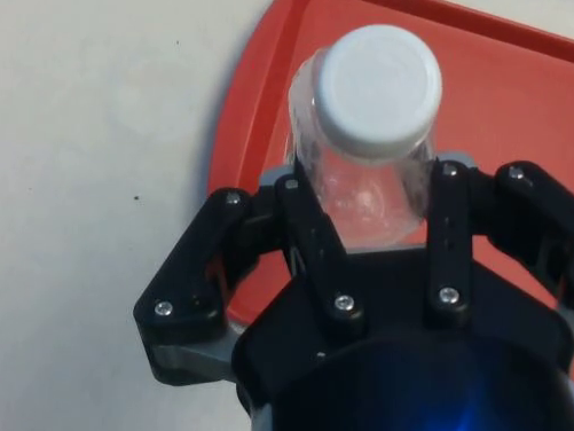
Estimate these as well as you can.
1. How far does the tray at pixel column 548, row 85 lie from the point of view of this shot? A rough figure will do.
20 inches from the camera.
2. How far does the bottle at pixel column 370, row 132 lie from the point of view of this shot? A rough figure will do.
6 inches from the camera.
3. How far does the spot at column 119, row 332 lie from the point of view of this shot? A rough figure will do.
18 inches from the camera.
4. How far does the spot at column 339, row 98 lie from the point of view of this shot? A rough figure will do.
7 inches from the camera.
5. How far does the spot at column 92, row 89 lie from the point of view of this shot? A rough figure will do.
19 inches from the camera.
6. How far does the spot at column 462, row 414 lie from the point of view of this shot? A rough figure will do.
4 inches from the camera.
